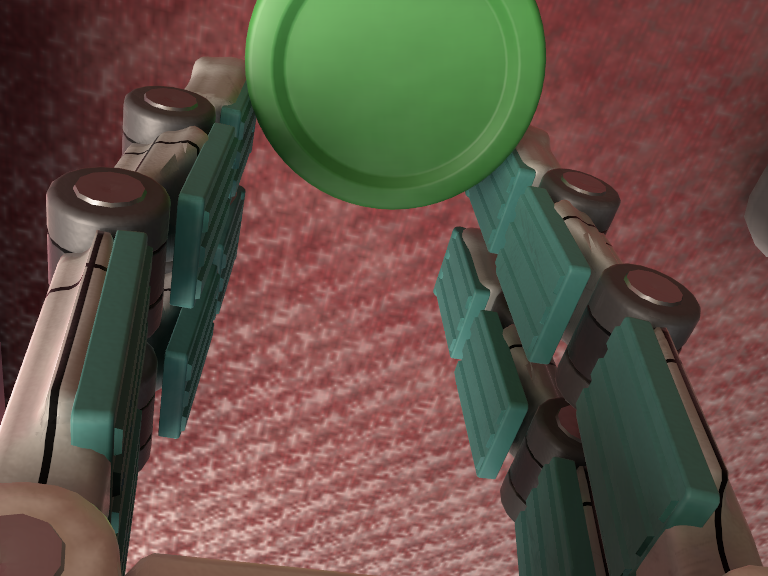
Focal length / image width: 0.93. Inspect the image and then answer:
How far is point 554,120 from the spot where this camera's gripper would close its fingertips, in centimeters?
17.4

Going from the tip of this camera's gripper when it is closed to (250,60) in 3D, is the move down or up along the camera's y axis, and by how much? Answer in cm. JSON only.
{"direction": "up", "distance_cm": 2.9}

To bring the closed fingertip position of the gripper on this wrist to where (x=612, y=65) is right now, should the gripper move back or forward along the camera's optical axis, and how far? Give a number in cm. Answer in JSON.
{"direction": "forward", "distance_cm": 13.4}

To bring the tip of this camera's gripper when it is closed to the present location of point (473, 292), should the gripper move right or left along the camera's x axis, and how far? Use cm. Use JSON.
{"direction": "right", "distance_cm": 2.4}

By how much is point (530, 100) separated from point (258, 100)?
50 mm

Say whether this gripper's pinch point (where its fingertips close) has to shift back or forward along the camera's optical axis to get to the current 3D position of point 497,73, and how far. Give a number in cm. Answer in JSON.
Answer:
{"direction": "back", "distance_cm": 1.8}

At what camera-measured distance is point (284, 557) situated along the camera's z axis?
1.470 ft

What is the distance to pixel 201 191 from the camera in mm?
99

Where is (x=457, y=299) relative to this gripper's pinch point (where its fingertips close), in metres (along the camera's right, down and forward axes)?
(0.022, 0.014, 0.011)

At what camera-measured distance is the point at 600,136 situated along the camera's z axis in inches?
11.79

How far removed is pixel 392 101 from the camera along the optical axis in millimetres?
133

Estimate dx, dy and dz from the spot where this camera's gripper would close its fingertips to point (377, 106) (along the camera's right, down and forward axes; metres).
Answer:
(0.004, -0.022, -0.015)

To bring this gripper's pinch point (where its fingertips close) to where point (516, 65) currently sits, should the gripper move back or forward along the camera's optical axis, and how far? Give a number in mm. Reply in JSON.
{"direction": "back", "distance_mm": 20}

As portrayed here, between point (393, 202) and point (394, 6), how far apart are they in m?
0.04

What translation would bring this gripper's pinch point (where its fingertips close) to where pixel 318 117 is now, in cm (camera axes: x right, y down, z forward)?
(-0.7, -2.0, -1.4)

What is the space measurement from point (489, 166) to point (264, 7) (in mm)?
50

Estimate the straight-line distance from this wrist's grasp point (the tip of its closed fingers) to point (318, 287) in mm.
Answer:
189

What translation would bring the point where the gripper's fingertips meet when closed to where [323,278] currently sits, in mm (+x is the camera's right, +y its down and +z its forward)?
(-23, 7, 184)

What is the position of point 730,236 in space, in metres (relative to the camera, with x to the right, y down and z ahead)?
(0.160, -0.024, 0.330)

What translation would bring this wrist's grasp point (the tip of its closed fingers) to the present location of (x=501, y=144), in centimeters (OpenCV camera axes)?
(2.8, -1.6, -1.2)
